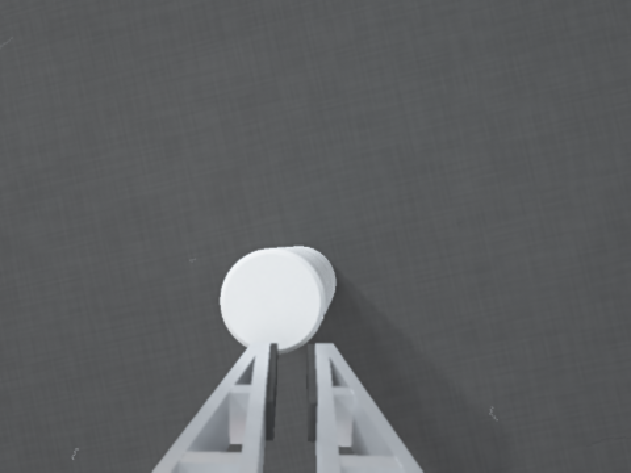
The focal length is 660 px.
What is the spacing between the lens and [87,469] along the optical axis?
222 mm

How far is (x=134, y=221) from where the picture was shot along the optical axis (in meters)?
0.221

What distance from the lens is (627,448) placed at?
0.691 ft

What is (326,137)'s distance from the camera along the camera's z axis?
0.217 m

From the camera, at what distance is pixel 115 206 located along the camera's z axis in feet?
0.728

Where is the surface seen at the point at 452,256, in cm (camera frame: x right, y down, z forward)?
(4.4, 0.7, 21.4)

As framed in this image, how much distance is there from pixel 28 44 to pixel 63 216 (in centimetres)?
6.1

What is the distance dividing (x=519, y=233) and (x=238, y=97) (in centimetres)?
10.2

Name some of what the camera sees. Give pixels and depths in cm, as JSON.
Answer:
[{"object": "cylinder", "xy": [278, 296], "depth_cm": 14.6}]

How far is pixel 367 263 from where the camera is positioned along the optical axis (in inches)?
8.51

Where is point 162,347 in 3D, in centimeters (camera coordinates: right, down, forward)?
(-5.2, 3.7, 22.0)

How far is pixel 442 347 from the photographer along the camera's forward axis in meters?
0.214

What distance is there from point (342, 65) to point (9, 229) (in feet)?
0.415

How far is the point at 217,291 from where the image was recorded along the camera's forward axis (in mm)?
219
